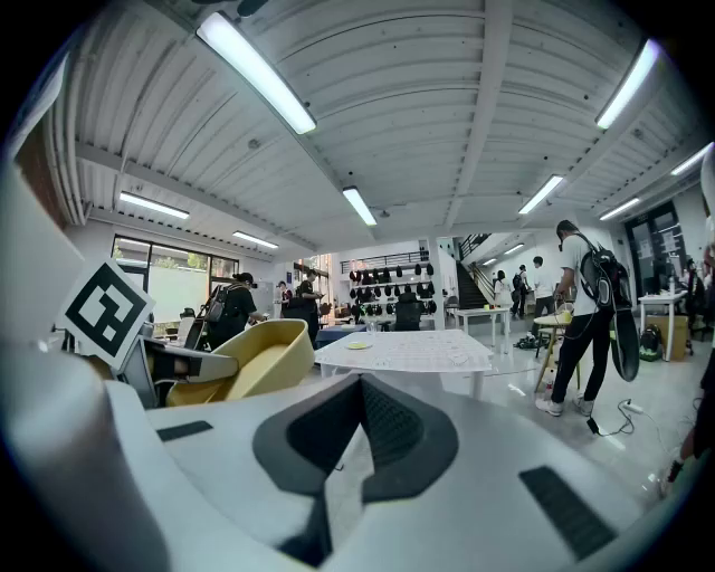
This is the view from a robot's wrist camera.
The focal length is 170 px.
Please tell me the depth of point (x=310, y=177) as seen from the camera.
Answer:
2.21 m
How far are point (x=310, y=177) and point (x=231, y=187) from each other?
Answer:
1.30 m
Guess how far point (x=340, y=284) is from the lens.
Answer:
6.22 m
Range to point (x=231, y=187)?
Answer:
2.06 m
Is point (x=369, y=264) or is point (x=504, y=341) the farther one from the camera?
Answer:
point (x=369, y=264)
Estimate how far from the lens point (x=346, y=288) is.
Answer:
6.13 m
